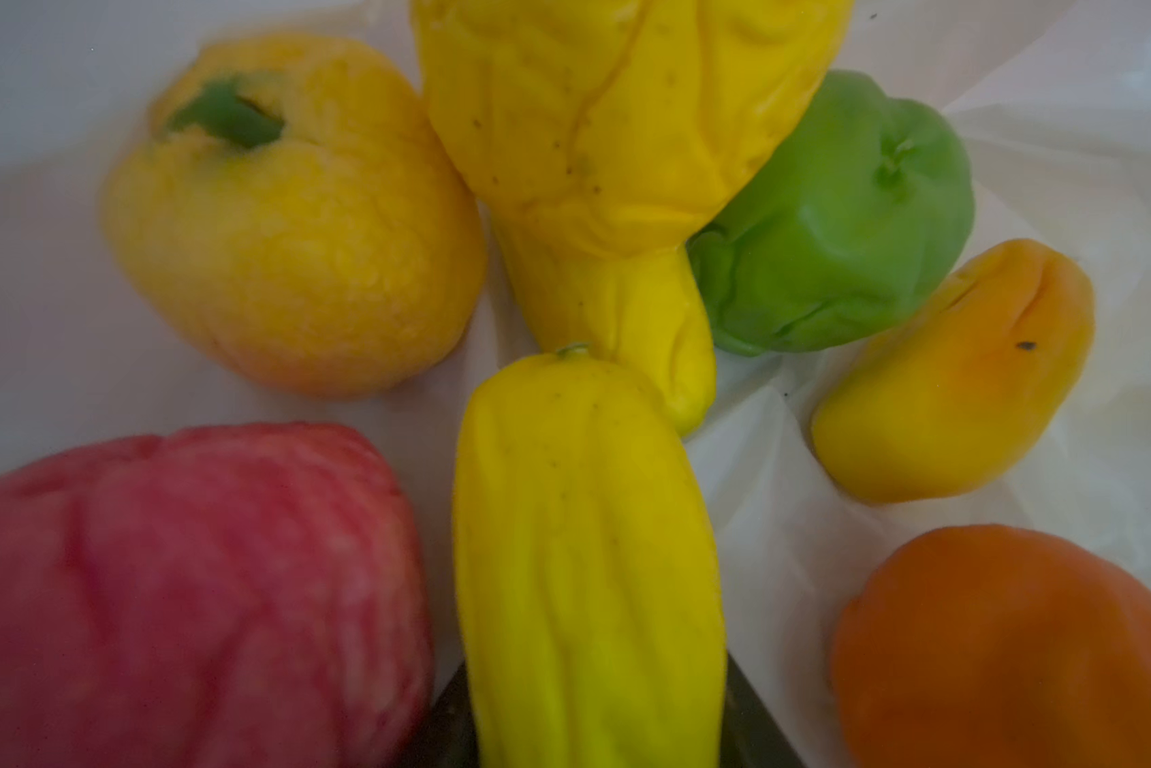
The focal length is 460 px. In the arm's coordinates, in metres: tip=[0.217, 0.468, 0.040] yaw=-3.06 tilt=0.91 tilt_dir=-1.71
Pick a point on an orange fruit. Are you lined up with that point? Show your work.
Orange fruit: at (1038, 665)
Going straight down, the gripper lands at: (588, 650)
Offset right in the picture ≈ 0.076 m
Offset up in the picture ≈ -0.002 m
Picture right, in the arm's axes = (cos(yaw), sin(yaw)) = (cos(-3.06), sin(-3.06)) = (-0.997, -0.082)
Picture up, in the arm's axes = (-sin(yaw), cos(yaw)) = (0.082, -0.997)
Move = offset right × picture right + offset up × picture up = 0.076 × (-0.997, -0.082) + (-0.002) × (0.082, -0.997) = (-0.076, -0.004) m
Target = tip + move = (0.217, 0.468) + (-0.076, -0.004) = (0.141, 0.464) m
Length of the move = √((-0.076)² + (-0.004)²) = 0.076 m
Lined up (within 0.02 m)? 0.076 ≥ 0.02, so no
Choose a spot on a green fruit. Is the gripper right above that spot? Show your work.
Green fruit: at (840, 234)
Going straight down, the gripper lands at: (588, 650)
Offset right in the picture ≈ 0.048 m
Offset up in the picture ≈ 0.078 m
Picture right, in the arm's axes = (cos(yaw), sin(yaw)) = (cos(-3.06), sin(-3.06)) = (-0.997, -0.082)
Picture up, in the arm's axes = (-sin(yaw), cos(yaw)) = (0.082, -0.997)
Move = offset right × picture right + offset up × picture up = 0.048 × (-0.997, -0.082) + 0.078 × (0.082, -0.997) = (-0.041, -0.082) m
Target = tip + move = (0.217, 0.468) + (-0.041, -0.082) = (0.176, 0.386) m
Length of the move = √((-0.041)² + (-0.082)²) = 0.092 m
Lined up (within 0.02 m)? 0.092 ≥ 0.02, so no
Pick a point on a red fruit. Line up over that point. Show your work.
Red fruit: at (167, 609)
Going straight down, the gripper lands at: (588, 650)
Offset right in the picture ≈ -0.059 m
Offset up in the picture ≈ 0.008 m
Picture right, in the arm's axes = (cos(yaw), sin(yaw)) = (cos(-3.06), sin(-3.06)) = (-0.997, -0.082)
Picture up, in the arm's axes = (-sin(yaw), cos(yaw)) = (0.082, -0.997)
Move = offset right × picture right + offset up × picture up = -0.059 × (-0.997, -0.082) + 0.008 × (0.082, -0.997) = (0.059, -0.003) m
Target = tip + move = (0.217, 0.468) + (0.059, -0.003) = (0.276, 0.465) m
Length of the move = √(0.059² + (-0.003)²) = 0.059 m
Lined up before moving (within 0.02 m)? 0.059 ≥ 0.02, so no
